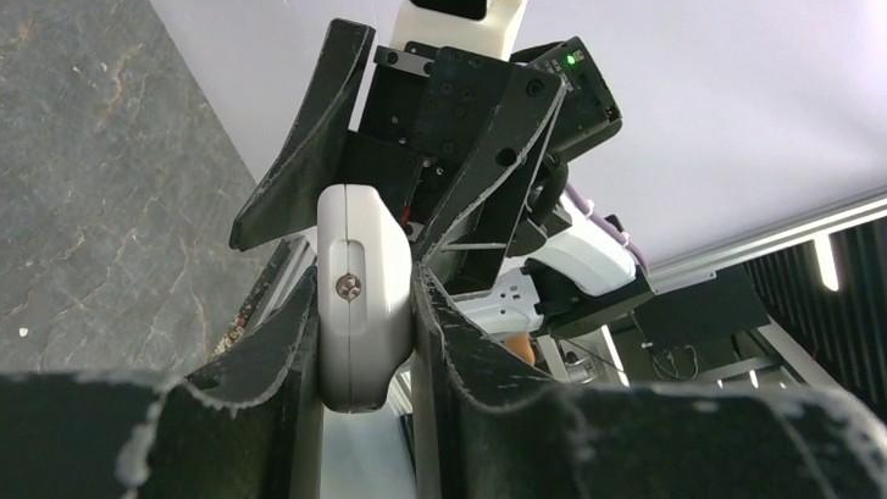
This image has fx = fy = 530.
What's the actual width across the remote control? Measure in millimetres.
around 19 mm
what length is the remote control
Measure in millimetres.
around 46 mm
